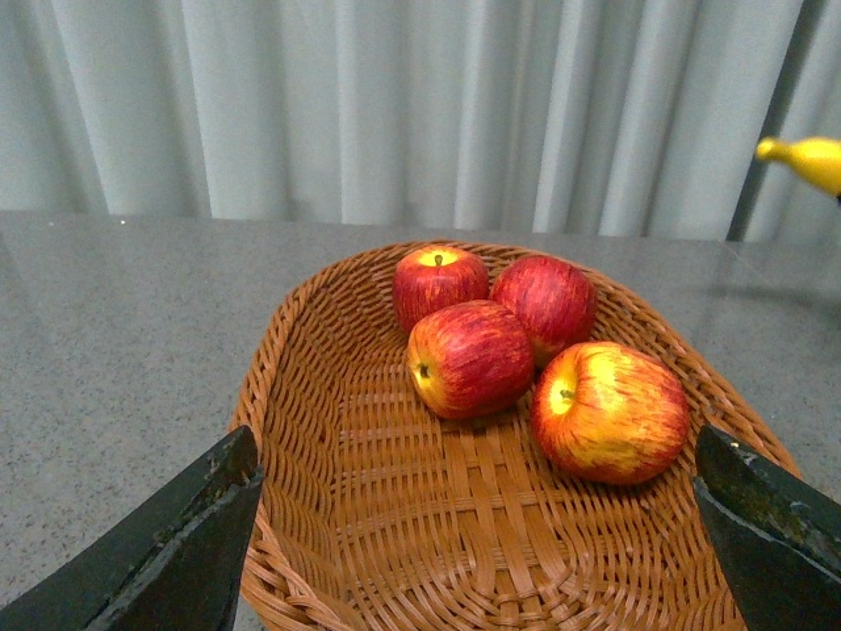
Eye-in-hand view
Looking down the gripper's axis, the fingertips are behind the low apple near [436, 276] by 22.9 cm.
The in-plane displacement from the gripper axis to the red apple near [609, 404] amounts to 7.5 cm to the right and 8.3 cm down.
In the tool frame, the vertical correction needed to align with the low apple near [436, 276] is 7.6 cm down.
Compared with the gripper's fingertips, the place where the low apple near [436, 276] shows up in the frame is higher.
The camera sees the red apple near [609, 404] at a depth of 23.6 cm.
